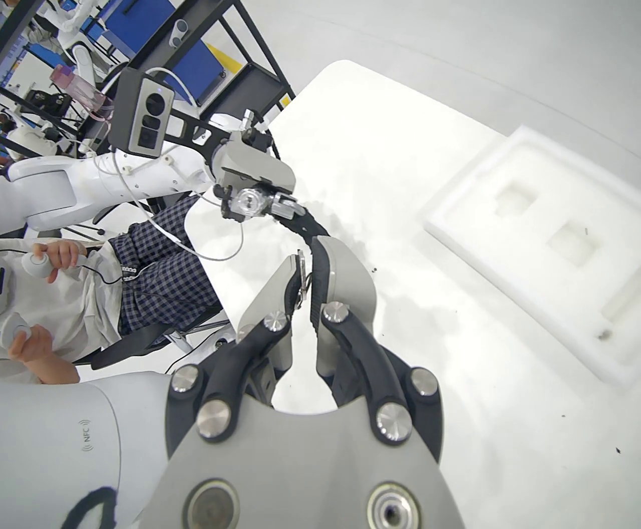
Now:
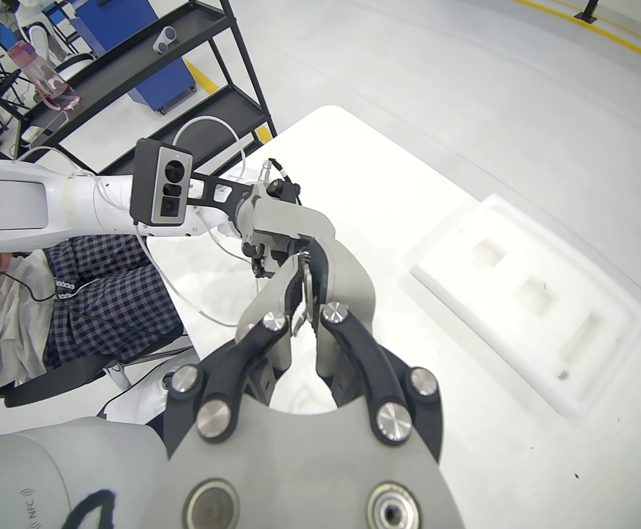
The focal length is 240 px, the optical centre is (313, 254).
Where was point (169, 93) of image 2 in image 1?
[201, 85]
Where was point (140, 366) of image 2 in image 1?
[198, 334]
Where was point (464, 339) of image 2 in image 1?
[486, 298]
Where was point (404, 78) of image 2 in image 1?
[438, 13]
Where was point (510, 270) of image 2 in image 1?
[543, 215]
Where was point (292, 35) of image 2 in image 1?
out of view
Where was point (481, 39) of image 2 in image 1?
out of view
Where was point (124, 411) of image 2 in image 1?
hidden
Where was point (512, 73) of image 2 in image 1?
out of view
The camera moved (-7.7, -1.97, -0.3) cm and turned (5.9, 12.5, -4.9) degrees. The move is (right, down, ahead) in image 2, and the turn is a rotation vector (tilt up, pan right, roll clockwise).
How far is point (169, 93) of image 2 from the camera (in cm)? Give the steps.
In image 1: (201, 85)
Lens distortion: too large to triangulate
Depth by eye ≈ 181.0 cm
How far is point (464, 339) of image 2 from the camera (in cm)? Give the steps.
In image 1: (486, 298)
Lens distortion: too large to triangulate
Depth by eye ≈ 36.9 cm
